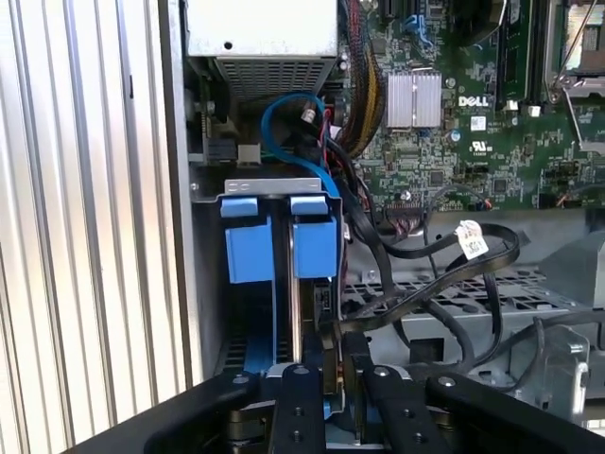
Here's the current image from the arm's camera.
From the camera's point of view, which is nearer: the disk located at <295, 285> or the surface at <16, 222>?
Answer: disk located at <295, 285>
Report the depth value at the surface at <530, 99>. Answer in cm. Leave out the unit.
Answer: 30.1
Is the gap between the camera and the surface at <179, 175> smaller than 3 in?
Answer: No.
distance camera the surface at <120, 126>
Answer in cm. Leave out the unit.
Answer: 30.9
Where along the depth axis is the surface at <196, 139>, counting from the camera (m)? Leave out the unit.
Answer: 0.170
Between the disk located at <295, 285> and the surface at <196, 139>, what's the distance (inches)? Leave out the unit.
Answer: 3.3
